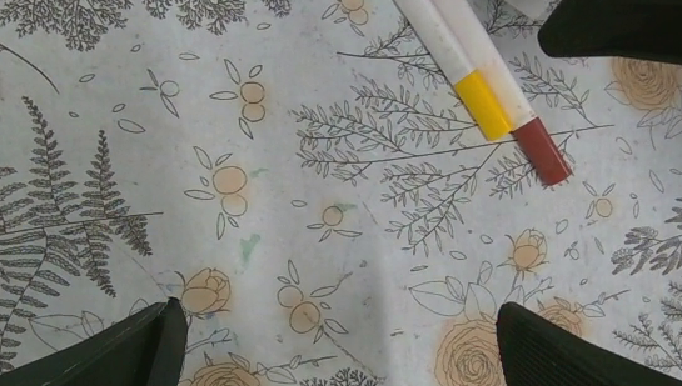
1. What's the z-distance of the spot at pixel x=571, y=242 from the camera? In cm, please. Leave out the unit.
24.5
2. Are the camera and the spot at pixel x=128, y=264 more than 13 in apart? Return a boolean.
False
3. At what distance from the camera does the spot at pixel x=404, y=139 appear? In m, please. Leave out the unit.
0.233
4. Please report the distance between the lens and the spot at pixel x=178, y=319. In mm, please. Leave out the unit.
140
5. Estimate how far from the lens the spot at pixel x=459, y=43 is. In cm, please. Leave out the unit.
23.8
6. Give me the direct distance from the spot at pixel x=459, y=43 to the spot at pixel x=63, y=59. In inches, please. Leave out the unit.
6.2
